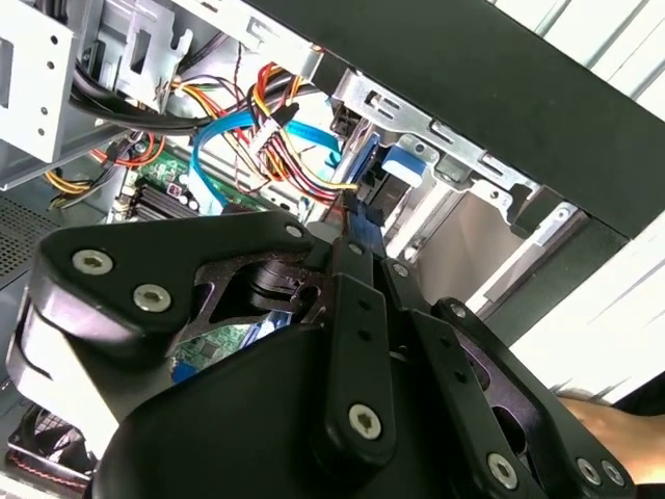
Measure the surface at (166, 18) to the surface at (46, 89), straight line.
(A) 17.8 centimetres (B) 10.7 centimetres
B
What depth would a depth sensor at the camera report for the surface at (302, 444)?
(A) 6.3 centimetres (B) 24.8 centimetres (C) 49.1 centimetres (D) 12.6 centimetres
A
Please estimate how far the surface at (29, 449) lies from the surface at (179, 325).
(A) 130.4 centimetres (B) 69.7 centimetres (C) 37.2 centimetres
C
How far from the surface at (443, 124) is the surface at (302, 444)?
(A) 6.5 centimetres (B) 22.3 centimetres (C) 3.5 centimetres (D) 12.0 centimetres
D
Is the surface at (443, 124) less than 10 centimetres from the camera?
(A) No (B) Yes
A
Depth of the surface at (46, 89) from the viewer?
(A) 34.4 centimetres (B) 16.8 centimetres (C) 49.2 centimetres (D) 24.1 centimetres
B
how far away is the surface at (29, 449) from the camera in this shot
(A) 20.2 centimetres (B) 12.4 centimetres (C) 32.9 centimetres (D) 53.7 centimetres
C
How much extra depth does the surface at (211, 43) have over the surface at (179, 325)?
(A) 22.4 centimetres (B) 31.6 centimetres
A
